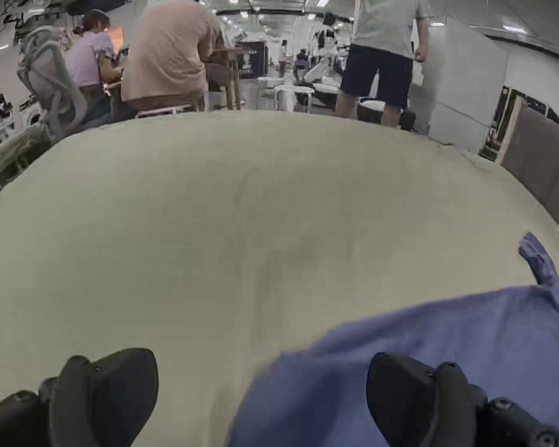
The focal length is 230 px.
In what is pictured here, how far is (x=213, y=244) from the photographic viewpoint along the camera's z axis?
0.710ft

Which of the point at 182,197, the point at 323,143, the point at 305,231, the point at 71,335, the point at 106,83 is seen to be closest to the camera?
the point at 71,335

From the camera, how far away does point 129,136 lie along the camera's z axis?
51.1 cm

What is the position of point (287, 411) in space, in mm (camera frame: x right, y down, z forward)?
(7, 115, 109)

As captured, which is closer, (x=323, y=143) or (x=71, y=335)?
(x=71, y=335)

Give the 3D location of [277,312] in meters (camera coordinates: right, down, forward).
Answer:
(-0.001, 0.067, 0.164)

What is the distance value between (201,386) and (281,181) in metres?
0.27

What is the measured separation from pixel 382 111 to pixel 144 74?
7.858 feet

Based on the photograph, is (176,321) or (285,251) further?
(285,251)

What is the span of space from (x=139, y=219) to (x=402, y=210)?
0.34 m

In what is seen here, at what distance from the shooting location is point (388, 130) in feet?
2.21

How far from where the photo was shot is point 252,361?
0.433 ft

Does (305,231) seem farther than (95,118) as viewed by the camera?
No

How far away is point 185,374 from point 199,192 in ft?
0.74

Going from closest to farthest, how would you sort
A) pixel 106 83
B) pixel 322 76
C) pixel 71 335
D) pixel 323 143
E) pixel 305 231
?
pixel 71 335 < pixel 305 231 < pixel 323 143 < pixel 106 83 < pixel 322 76

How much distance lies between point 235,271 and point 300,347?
3.35 inches

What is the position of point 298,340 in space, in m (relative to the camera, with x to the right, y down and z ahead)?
(0.015, 0.083, 0.147)

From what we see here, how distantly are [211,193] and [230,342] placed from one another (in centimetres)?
19.9

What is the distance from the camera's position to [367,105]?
7.813ft

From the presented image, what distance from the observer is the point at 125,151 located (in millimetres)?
419

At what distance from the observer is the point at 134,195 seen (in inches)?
11.02

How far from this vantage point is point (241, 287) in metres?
0.18

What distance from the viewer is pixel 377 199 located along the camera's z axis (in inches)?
12.26
